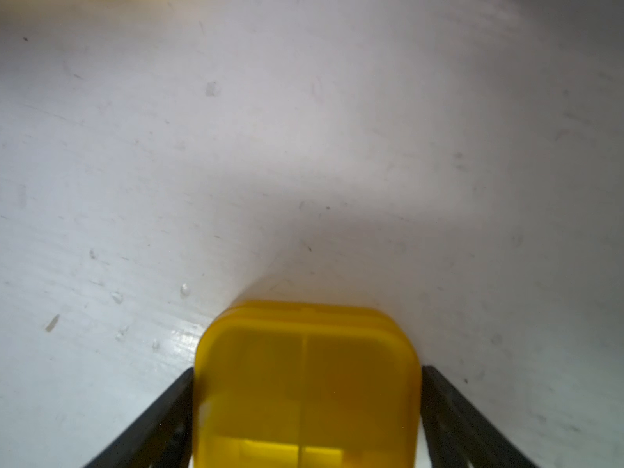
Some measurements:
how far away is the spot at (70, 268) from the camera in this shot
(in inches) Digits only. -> 3.9
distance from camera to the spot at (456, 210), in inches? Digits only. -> 3.6
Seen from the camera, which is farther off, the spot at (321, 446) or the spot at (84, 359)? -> spot at (84, 359)
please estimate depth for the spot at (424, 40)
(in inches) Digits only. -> 3.4
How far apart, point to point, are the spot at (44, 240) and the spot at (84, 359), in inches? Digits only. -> 1.8
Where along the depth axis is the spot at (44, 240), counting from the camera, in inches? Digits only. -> 3.9
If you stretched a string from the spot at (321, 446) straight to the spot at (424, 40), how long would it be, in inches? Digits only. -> 5.0
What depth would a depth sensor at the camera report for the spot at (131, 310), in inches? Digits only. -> 3.9
